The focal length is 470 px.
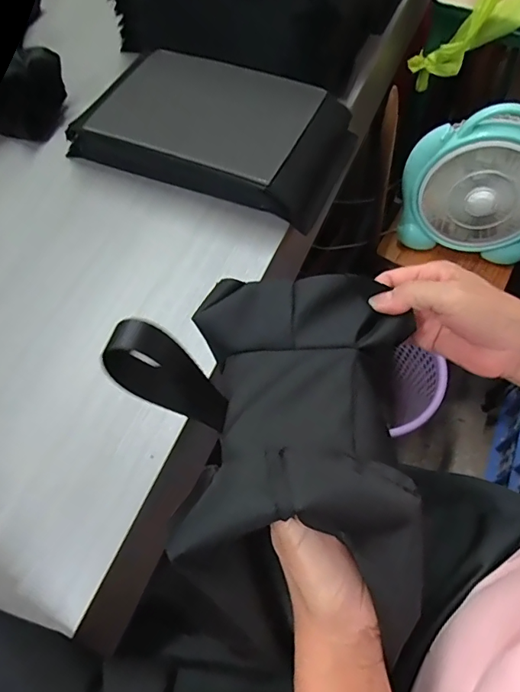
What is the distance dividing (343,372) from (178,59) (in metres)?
0.427

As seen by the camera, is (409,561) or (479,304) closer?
(409,561)

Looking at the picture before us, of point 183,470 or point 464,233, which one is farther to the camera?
point 464,233

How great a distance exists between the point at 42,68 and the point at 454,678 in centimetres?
69.8

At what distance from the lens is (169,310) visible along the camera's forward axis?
471 millimetres

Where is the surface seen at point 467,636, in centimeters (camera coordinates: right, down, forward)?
(14.8, 20.7, 34.0)

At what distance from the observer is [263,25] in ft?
1.665

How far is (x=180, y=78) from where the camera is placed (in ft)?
1.700

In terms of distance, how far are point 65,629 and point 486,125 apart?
0.755 meters

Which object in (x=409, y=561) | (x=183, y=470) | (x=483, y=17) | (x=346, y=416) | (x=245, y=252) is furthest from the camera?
(x=483, y=17)

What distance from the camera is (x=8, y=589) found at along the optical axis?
34.5 centimetres

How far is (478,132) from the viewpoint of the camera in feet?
2.186

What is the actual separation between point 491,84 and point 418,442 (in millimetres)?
1061

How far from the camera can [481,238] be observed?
804 mm

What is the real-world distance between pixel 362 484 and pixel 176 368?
12.0cm

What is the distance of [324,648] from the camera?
0.248 m

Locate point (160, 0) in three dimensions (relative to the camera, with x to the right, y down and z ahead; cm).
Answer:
(-11.5, -40.0, 54.3)

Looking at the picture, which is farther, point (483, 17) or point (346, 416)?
point (483, 17)

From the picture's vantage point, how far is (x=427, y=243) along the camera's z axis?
0.816 metres

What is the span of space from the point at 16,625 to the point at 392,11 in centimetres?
81.0

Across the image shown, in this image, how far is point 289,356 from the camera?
0.332 m

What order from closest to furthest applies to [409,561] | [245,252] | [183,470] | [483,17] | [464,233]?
1. [409,561]
2. [183,470]
3. [245,252]
4. [483,17]
5. [464,233]

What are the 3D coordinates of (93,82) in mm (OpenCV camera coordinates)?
(-237, -376, 673)
